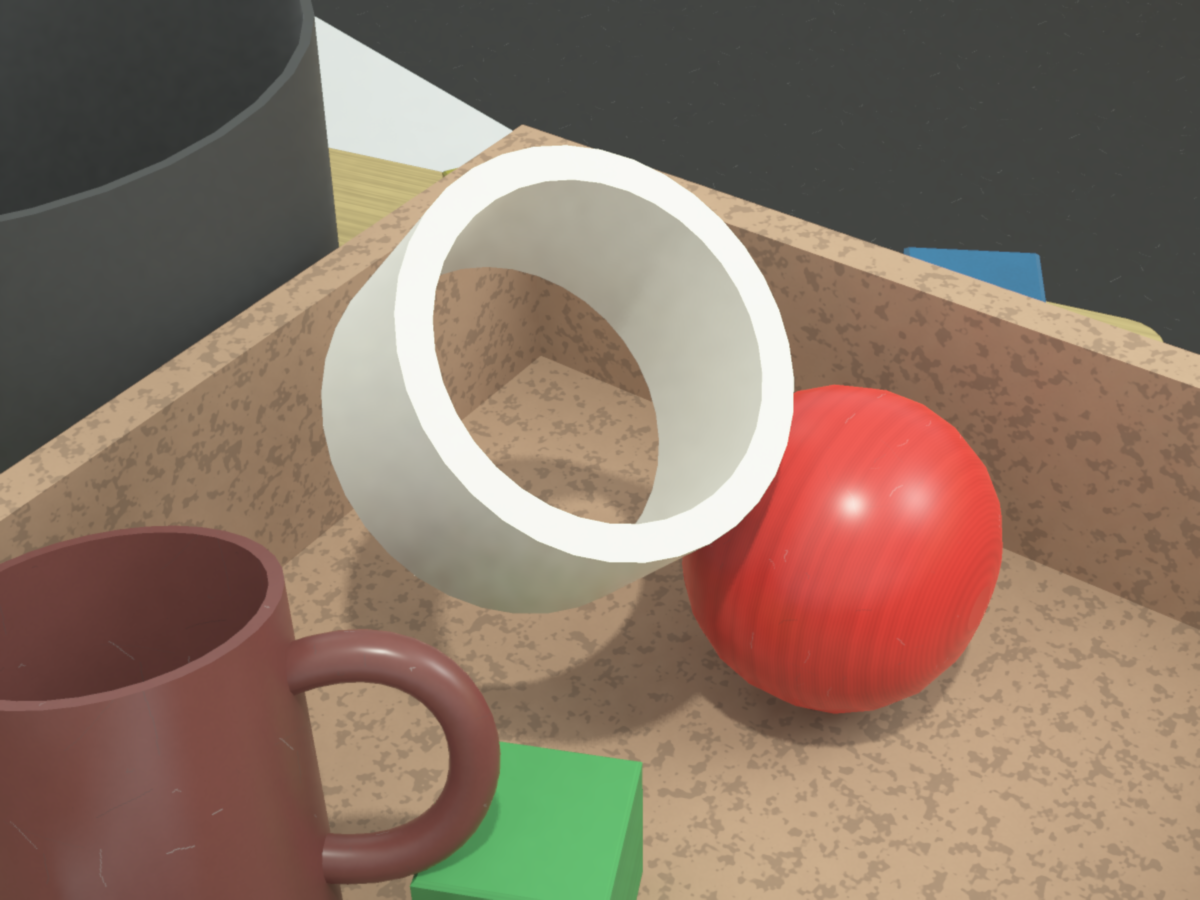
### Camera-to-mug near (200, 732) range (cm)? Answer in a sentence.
I'd estimate 29.6cm.

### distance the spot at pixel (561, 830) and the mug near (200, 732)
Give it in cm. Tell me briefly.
Around 8.3cm, point to point.

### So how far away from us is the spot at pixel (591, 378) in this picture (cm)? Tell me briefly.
52.7cm, roughly.

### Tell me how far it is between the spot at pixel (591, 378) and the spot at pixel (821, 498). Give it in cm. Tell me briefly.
About 16.6cm apart.

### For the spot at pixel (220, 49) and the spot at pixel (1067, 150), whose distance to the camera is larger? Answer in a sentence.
I think the spot at pixel (1067, 150).

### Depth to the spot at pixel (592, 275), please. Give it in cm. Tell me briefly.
Around 40.1cm.

